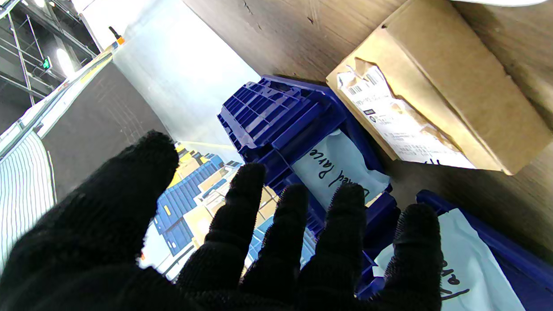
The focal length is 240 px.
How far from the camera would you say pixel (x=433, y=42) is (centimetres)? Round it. 12 centimetres
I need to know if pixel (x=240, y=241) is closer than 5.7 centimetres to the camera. No
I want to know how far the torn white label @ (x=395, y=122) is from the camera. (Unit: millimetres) 183 millimetres
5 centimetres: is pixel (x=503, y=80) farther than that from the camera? Yes
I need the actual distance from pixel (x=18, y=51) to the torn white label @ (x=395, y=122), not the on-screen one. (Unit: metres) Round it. 6.64 metres
